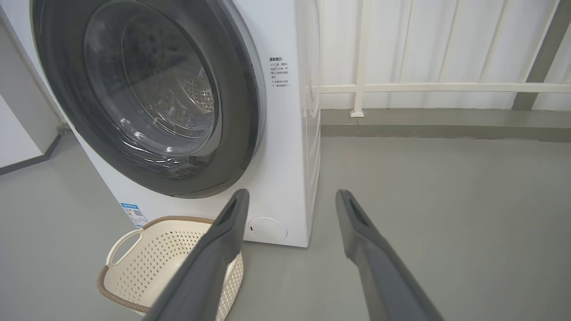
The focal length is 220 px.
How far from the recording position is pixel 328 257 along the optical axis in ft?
1.785

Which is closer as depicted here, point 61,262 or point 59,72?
point 59,72

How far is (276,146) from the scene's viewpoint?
0.410 metres

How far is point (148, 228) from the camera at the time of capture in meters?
0.538

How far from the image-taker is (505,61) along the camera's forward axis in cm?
87.5

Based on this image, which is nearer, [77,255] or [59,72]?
[59,72]

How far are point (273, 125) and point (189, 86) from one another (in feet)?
0.554

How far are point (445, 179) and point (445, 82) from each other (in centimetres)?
49.5

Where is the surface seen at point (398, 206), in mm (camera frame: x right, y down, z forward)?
(352, 150, 667)

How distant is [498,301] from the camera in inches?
16.14

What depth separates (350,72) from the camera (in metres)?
1.012

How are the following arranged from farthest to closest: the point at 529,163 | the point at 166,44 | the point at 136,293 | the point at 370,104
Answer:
1. the point at 370,104
2. the point at 529,163
3. the point at 136,293
4. the point at 166,44

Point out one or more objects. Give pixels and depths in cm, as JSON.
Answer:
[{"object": "door", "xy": [240, 115], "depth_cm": 34.1}, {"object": "white railing", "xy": [423, 87], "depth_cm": 97.0}]

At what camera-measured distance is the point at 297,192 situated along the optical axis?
45.5 cm

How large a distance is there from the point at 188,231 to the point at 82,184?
31.58 inches

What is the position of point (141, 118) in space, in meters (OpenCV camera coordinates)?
(-0.322, -0.088, 0.493)

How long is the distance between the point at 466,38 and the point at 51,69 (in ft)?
4.317

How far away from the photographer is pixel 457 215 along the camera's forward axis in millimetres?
609
